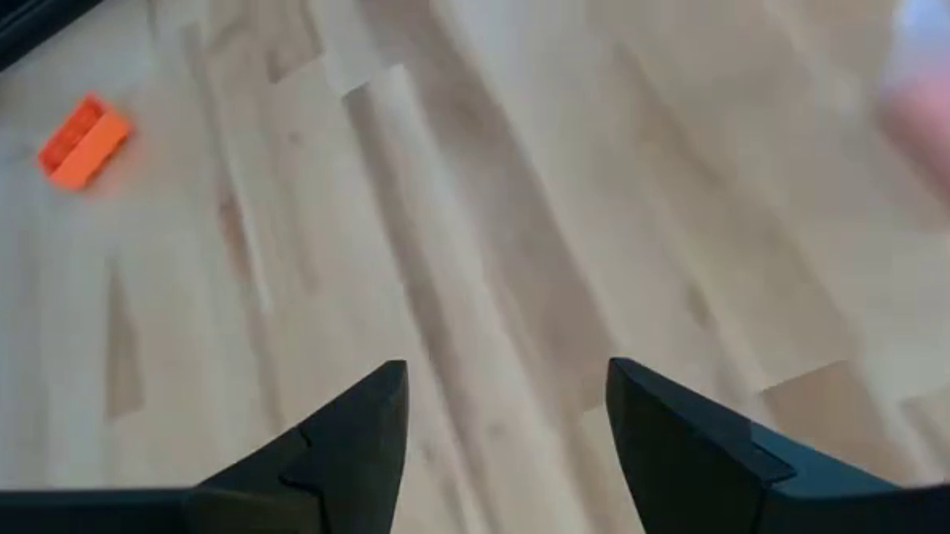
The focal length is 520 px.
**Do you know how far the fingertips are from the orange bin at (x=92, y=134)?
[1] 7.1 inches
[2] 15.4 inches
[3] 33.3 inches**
2

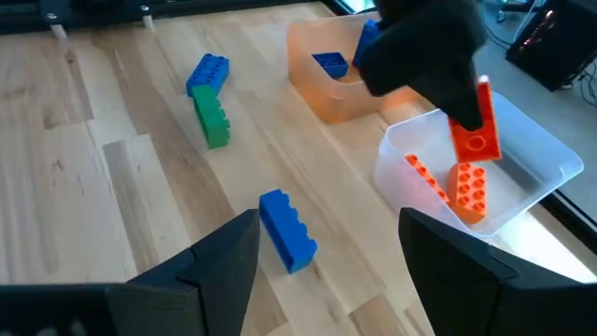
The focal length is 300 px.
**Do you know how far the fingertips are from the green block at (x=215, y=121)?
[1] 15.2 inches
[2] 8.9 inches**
2

